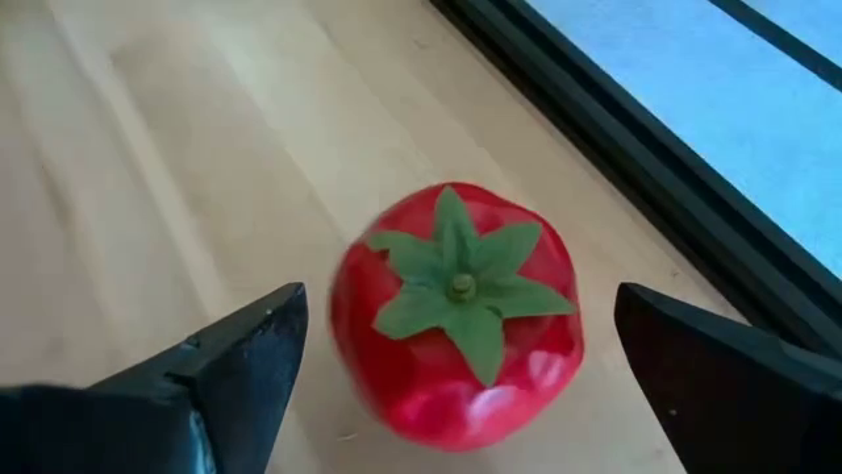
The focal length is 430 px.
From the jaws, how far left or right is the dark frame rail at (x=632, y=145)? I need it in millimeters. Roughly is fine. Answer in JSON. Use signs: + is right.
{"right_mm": 66}
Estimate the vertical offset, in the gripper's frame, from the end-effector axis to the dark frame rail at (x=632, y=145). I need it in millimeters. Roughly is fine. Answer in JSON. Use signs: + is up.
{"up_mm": 33}
